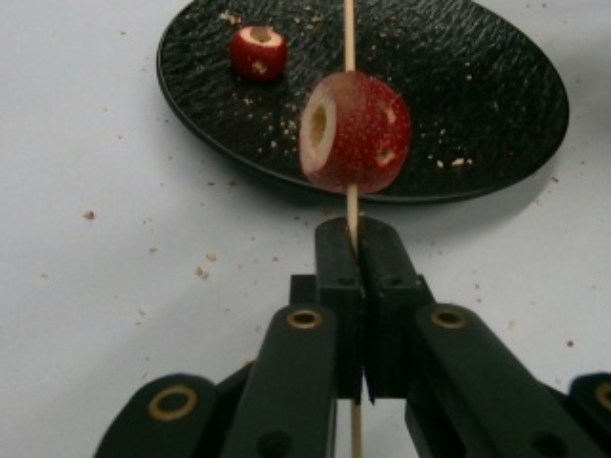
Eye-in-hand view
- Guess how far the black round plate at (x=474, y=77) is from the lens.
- 23.3 centimetres
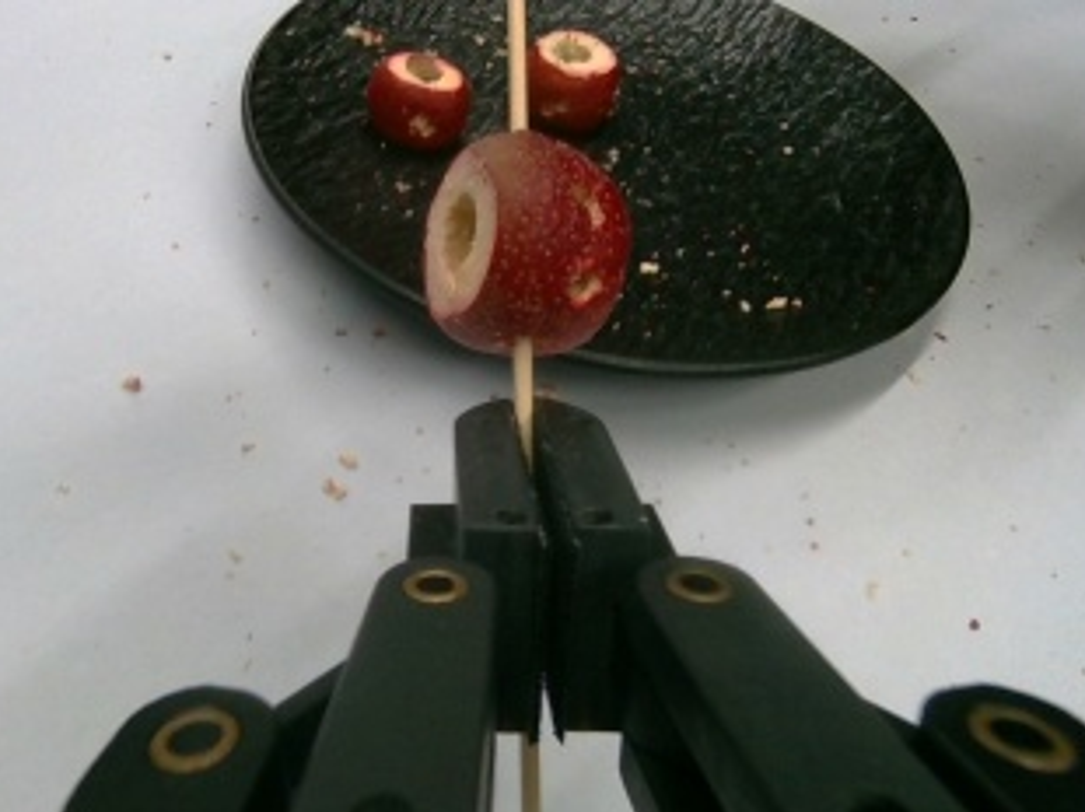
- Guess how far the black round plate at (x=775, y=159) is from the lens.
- 23.7 centimetres
